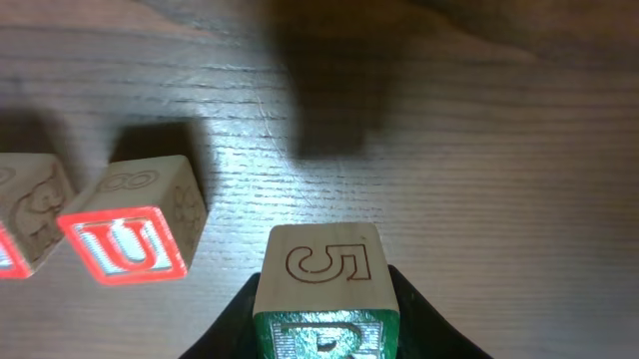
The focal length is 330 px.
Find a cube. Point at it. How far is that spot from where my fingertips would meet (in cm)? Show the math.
Where the fingertips would meet: pixel (315, 296), depth ≈ 9.5 cm
Cube: pixel (324, 309), depth ≈ 7.2 cm
Forward = object depth − fingertip depth = 7.2 − 9.5 = -2.3 cm
Right of the fingertips ≈ 0.2 cm
Down from the fingertips ≈ -0.6 cm
Total distance = √(forward² + right² + down²) = √((-2.3)² + 0.2² + (-0.6)²) = 2.4 cm
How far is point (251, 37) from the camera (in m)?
0.096
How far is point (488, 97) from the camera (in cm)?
11.0
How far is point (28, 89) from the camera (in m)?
0.100
